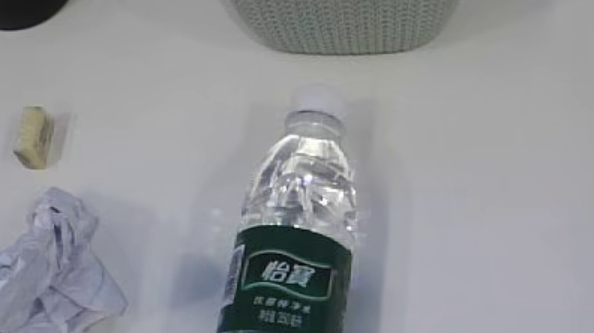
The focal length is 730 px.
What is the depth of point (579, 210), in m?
0.389
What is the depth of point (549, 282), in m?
0.376
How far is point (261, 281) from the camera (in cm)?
33.9
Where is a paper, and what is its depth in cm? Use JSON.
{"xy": [45, 287], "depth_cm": 37.0}
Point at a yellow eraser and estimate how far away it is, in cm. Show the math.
Position in the image: (36, 129)
Endpoints: (29, 166), (39, 107)
Apparent size = √((39 − 29)² + (166 − 107)²) = 60 px
Physical size ≈ 3.7 cm
Distance = focal length × physical size ÷ apparent size = 730 × 3.7 ÷ 60 = 45.0 cm
